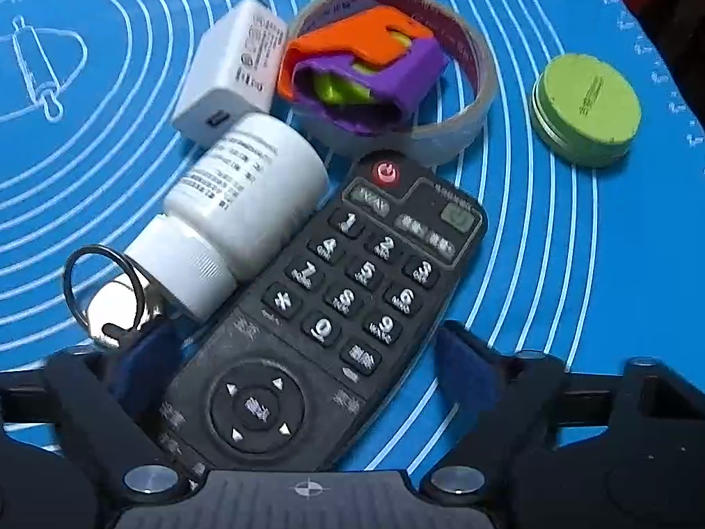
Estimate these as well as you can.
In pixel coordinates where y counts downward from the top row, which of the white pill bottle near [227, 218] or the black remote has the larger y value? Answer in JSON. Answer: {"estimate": "the black remote"}
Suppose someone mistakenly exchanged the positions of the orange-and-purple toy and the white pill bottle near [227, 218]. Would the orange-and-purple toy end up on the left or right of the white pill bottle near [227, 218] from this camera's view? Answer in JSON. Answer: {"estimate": "left"}
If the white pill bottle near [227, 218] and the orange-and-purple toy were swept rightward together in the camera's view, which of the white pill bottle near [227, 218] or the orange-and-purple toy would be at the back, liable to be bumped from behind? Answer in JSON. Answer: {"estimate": "the white pill bottle"}
